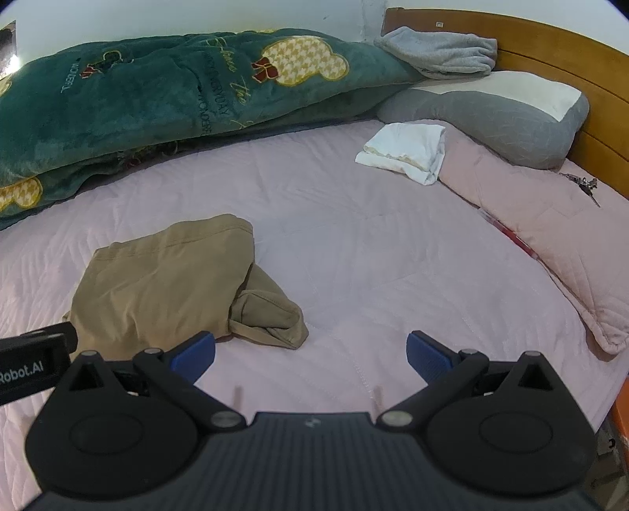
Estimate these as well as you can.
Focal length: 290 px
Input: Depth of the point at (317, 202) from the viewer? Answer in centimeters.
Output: ~46.8 cm.
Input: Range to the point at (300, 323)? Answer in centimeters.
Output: ~27.3 cm.
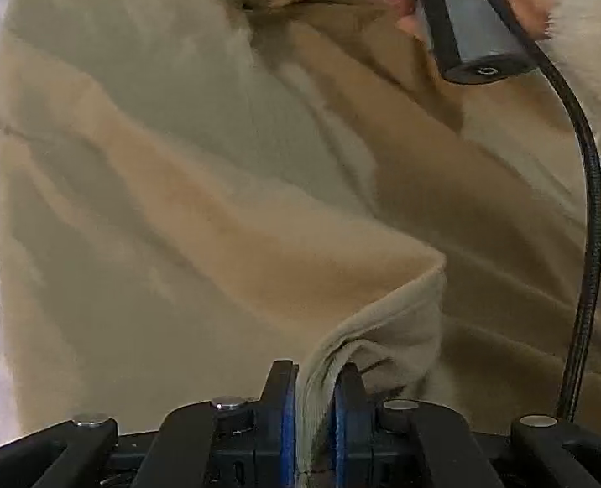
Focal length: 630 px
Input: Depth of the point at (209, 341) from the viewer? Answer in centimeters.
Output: ~19.5 cm.
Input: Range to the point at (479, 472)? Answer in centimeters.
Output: ~7.9 cm.
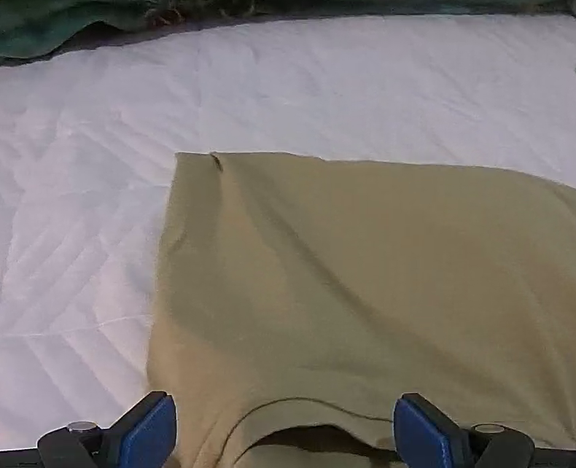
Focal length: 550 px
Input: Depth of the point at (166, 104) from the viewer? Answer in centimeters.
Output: ~49.6 cm.
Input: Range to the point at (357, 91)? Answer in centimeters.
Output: ~53.1 cm.
